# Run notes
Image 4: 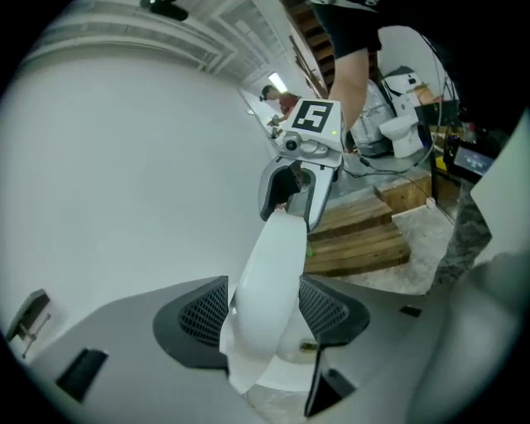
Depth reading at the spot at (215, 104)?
roughly 104.8 centimeters
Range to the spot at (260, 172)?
roughly 132.8 centimeters
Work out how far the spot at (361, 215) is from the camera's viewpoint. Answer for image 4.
roughly 92.6 centimeters
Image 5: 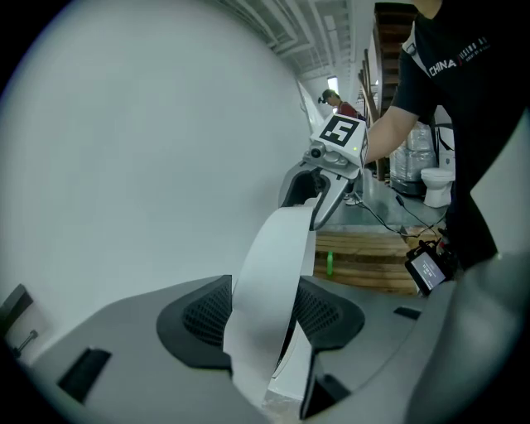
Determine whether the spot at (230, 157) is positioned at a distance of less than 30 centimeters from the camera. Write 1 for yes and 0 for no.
0
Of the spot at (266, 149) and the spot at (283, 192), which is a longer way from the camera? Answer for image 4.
the spot at (266, 149)
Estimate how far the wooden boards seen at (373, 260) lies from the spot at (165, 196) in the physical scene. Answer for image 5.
roughly 145.9 centimeters
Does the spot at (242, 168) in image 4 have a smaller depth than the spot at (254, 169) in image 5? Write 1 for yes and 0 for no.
0
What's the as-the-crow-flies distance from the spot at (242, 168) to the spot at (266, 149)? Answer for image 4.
roughly 80.6 centimeters
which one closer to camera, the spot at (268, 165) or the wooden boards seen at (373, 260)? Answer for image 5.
the spot at (268, 165)
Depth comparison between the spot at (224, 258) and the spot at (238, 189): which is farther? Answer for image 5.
the spot at (238, 189)
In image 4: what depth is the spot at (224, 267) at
roughly 66.9 centimeters
